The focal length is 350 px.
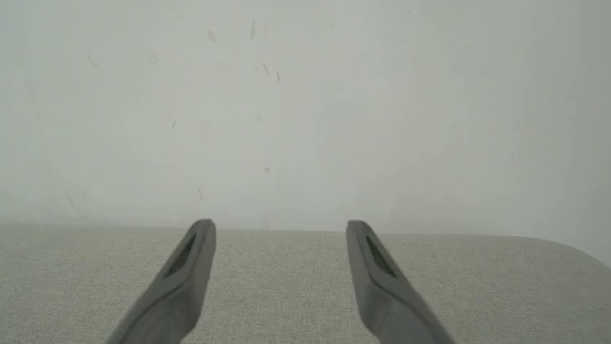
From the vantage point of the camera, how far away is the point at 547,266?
39.1 cm

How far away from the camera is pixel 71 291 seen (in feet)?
1.025

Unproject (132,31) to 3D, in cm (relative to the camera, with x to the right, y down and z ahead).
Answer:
(-23.6, -19.1, 45.8)

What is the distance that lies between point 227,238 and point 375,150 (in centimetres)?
25.0

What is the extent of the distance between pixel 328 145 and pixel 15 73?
1.596 ft

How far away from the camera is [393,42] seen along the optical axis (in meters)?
0.458

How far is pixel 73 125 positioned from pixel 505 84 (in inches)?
25.04

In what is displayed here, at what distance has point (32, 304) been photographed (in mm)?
290

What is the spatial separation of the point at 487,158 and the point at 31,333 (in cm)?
57.9

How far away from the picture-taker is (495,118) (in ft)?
1.639

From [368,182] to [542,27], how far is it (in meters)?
0.296

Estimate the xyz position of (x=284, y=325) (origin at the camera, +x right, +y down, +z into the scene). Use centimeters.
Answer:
(-1.8, 13.0, 28.6)

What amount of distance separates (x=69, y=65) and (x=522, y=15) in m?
0.615

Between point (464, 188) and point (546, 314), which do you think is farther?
point (464, 188)

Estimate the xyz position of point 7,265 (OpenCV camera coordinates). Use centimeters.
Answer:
(-32.8, 10.2, 34.7)

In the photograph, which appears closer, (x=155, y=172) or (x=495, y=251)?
(x=495, y=251)

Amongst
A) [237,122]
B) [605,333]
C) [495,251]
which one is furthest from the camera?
[237,122]

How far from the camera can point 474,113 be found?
0.496 meters

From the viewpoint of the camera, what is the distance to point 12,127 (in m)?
0.526

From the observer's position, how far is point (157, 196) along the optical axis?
56.1cm

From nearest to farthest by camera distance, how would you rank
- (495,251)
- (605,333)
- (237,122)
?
(605,333) → (495,251) → (237,122)

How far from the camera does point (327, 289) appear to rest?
330 millimetres
